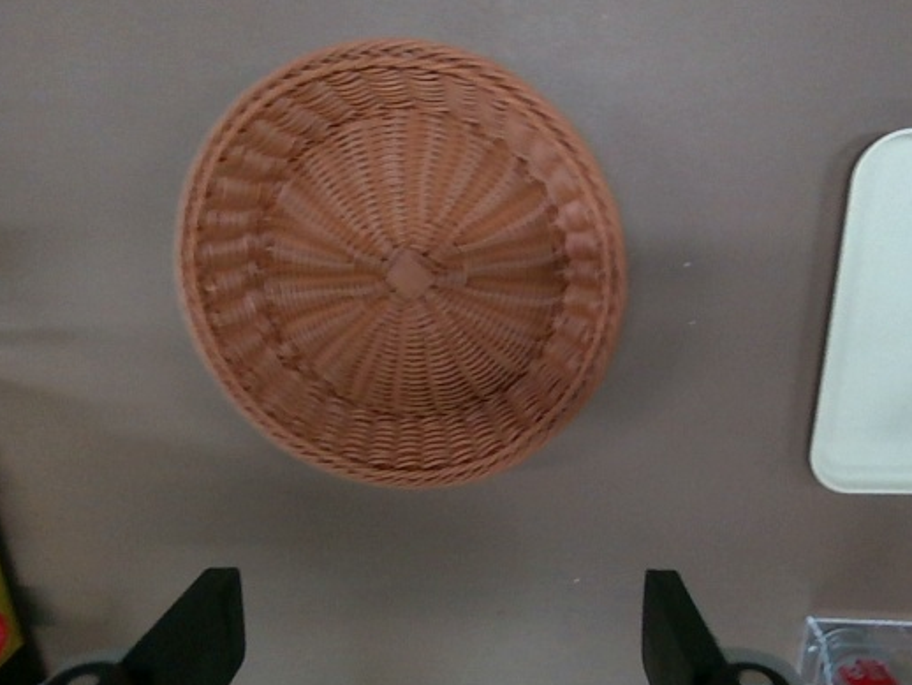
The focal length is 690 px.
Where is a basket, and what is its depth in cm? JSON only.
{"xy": [402, 245], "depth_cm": 47.4}
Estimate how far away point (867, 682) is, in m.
0.516
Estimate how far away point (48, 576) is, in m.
0.598
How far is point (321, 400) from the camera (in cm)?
50.7
